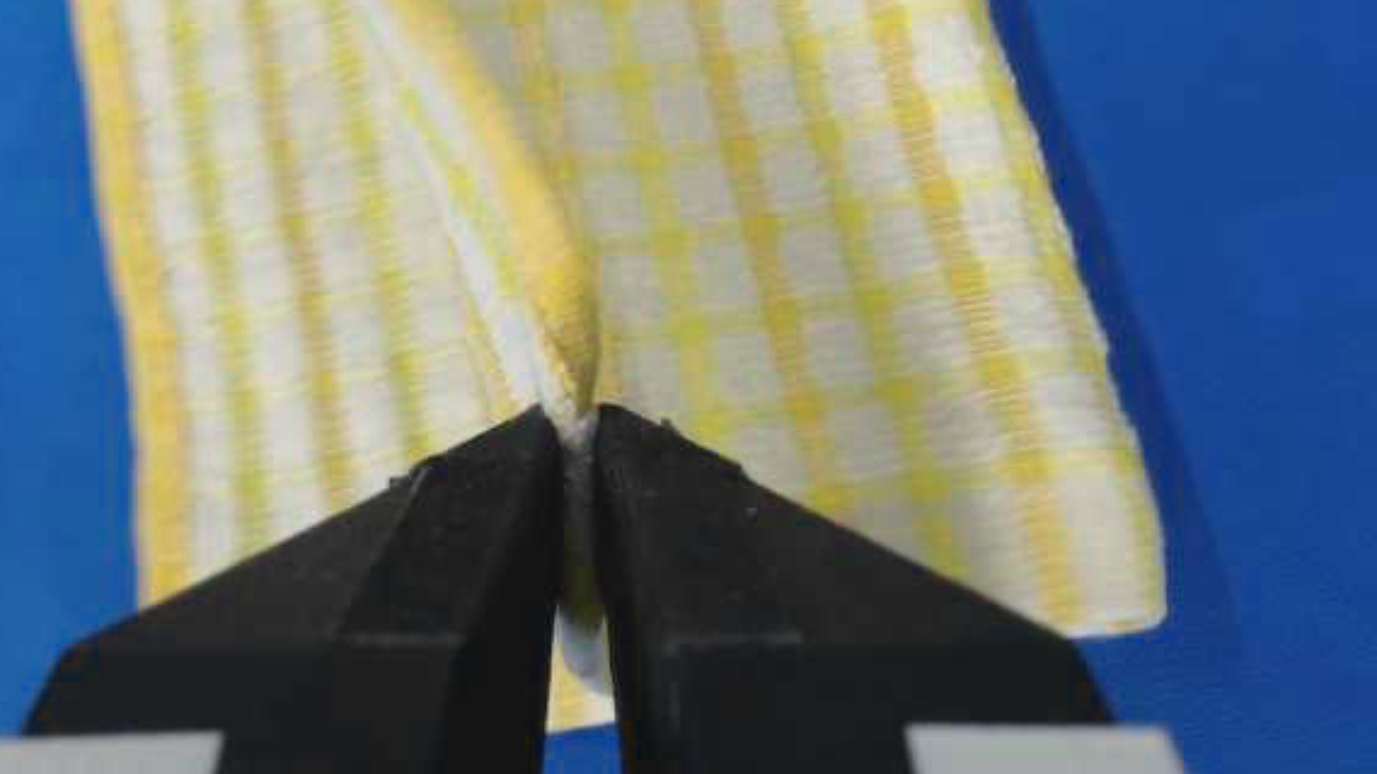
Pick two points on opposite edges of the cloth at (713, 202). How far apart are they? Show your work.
Actual span ≈ 13.9 cm
Edges: (109, 250), (1047, 176)
Span in the image = √((1047 − 109)² + (250 − 176)²) = 941 px
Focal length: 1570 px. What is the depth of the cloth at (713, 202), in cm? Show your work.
Distance = focal length × actual span / span in the image = 1570 × 13.9 / 941 = 23.2 cm
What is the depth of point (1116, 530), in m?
0.201
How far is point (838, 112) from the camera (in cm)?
22.7
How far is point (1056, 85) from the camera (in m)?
0.229
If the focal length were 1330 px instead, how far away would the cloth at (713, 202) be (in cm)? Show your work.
Distance = focal length × actual span / span in the image = 1330 × 13.9 / 941 = 19.6 cm
